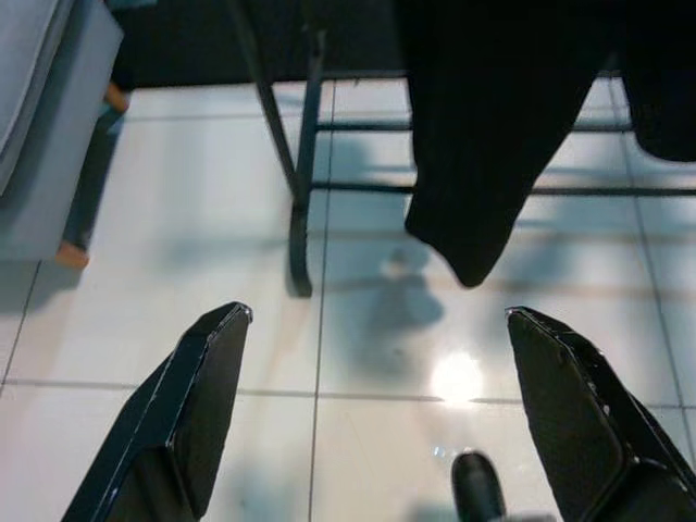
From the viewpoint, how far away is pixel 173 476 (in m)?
0.069

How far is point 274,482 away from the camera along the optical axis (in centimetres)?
66.5

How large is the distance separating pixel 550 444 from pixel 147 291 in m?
0.807

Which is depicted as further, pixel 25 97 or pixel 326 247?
pixel 326 247

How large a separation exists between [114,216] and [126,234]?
0.047 metres

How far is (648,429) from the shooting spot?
0.070m

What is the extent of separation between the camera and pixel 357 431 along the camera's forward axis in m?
0.678

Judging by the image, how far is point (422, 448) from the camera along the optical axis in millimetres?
658

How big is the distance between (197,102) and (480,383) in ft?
2.510

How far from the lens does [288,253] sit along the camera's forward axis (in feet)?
2.576

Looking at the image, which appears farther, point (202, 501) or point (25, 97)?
point (25, 97)

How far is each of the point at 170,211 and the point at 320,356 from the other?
399mm

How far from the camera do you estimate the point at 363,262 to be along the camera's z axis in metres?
0.769

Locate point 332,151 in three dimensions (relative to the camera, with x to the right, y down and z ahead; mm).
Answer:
(-35, -203, 833)

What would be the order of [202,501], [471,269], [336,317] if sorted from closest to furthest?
[202,501], [471,269], [336,317]

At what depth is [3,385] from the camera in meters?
0.750

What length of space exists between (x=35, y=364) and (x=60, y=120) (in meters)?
0.421

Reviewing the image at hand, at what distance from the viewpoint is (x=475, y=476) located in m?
0.630

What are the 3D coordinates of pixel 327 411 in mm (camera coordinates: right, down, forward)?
(-36, 240, 693)

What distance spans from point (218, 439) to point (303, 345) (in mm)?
655

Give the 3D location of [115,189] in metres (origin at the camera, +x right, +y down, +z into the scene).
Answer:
(-0.459, -0.136, 0.858)

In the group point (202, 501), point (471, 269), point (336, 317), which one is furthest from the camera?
point (336, 317)

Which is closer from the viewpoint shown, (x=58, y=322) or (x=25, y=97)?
(x=25, y=97)
